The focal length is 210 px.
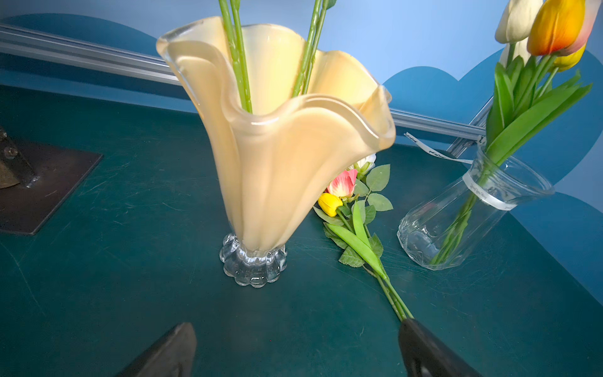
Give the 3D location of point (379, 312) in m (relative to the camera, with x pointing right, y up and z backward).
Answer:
(0.109, -0.140, -0.282)

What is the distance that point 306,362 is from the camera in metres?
0.226

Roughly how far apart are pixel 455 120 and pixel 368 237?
590mm

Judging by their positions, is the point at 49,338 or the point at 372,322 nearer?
the point at 49,338

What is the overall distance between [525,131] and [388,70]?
359mm

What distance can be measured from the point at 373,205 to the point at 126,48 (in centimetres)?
52.4

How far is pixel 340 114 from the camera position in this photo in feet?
0.333

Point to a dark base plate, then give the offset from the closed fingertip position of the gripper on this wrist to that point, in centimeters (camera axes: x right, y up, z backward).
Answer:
(49, 183), offset (-31.2, 7.2, -16.9)

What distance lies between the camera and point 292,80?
177mm

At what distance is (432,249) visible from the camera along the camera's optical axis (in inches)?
13.02

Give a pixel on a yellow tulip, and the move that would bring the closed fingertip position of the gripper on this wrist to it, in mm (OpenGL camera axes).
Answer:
(329, 204), offset (52, 44, -250)

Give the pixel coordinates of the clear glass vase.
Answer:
[456,224]

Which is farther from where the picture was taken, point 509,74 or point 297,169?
point 509,74

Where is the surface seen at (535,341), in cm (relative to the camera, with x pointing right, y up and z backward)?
(36.9, -20.3, -32.4)

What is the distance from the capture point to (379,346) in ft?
0.838

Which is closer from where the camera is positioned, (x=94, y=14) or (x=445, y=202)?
(x=445, y=202)

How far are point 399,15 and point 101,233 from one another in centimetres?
62.0

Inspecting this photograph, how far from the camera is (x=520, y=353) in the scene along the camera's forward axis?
0.996 ft

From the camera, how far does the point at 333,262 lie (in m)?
0.310

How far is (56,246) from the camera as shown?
0.228 meters
